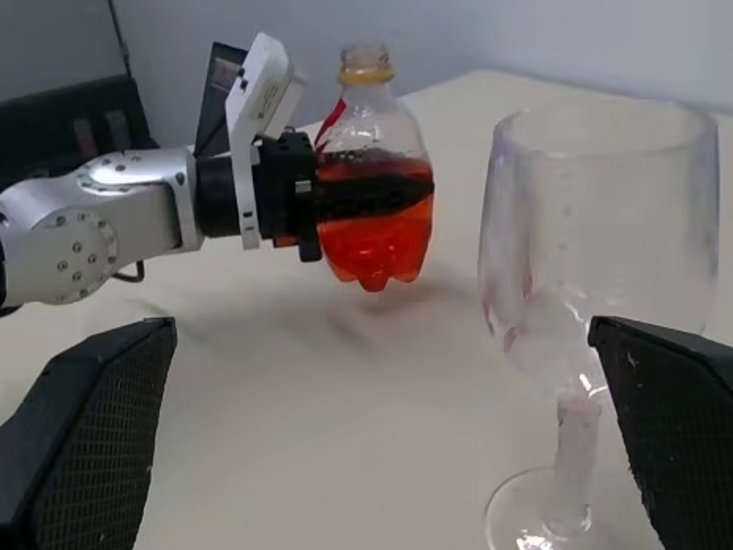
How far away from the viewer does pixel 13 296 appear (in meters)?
0.311

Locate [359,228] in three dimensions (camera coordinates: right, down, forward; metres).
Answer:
(-0.004, -0.029, 0.383)

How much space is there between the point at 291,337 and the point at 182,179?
12.6 centimetres

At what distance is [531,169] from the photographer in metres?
0.179

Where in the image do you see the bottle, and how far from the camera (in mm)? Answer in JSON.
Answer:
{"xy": [372, 135], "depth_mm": 366}

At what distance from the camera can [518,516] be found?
0.282 meters

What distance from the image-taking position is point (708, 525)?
76mm

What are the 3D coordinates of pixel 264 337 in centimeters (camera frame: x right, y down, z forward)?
(-6.8, 4.2, 41.5)

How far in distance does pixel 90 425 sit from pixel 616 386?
78 millimetres

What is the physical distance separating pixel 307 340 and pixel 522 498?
172mm

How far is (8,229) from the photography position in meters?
0.304

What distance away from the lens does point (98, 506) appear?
0.225 ft

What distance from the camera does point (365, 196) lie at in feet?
1.220

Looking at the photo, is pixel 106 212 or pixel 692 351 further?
pixel 106 212

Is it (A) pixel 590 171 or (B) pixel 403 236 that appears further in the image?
(B) pixel 403 236

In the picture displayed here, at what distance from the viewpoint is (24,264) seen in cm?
30.8

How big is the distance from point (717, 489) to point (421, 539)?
22.2 cm

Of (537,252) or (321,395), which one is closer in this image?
(537,252)
